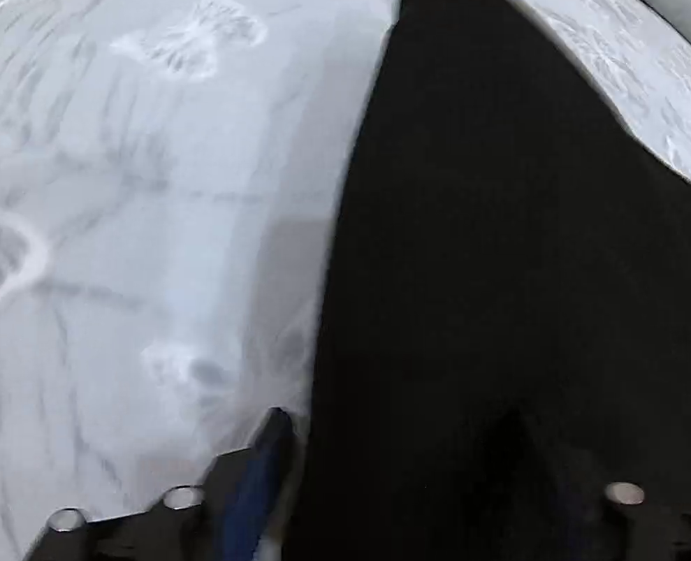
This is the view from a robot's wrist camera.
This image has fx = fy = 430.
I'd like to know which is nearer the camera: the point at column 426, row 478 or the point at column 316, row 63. The point at column 426, row 478.
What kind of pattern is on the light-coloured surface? It has white butterfly-like shapes and thin grey streaks on a pale background.
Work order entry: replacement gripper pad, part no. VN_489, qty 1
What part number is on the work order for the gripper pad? VN_489
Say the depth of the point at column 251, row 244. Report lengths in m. 0.148 m.
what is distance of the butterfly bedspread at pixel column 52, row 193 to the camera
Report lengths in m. 0.132 m.
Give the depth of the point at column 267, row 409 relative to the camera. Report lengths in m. 0.128 m.
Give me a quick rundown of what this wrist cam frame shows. A blurry close-up of a large plain black item, possibly cloth, over a pale grey-white patterned surface, with dark gripper fingers along the bottom edge.
